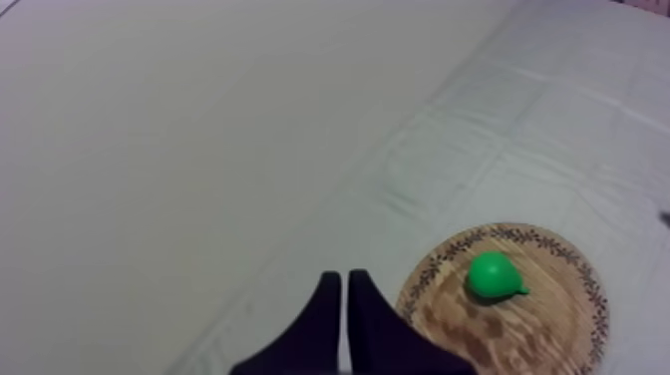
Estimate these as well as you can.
Q1. In this picture, how far from the camera is the board at (528, 333)? Tell me briefly.
A1. I'd say 46.2 cm.

Q2. distance from camera to the spot at (86, 28)? Tell me briefly.
A2. Looks like 37.6 cm.

Q3. Quick one: depth of the spot at (499, 43)? Tell me briefly.
A3. 83.0 cm, roughly.

Q4. The spot at (231, 98) — depth? Tell me briefly.
A4. Roughly 52.3 cm from the viewpoint.

Q5. Compared to the spot at (146, 48), how much farther from the lens is the spot at (557, 237)? Tell me briefly.
A5. Roughly 8.8 cm farther from the camera.

Q6. Range to the spot at (404, 94)? Tell me briefly.
A6. Estimated at 74.1 cm.

Q7. Where along the depth axis is the spot at (334, 110), counting from the camera? Tell me briefly.
A7. Approximately 64.4 cm.

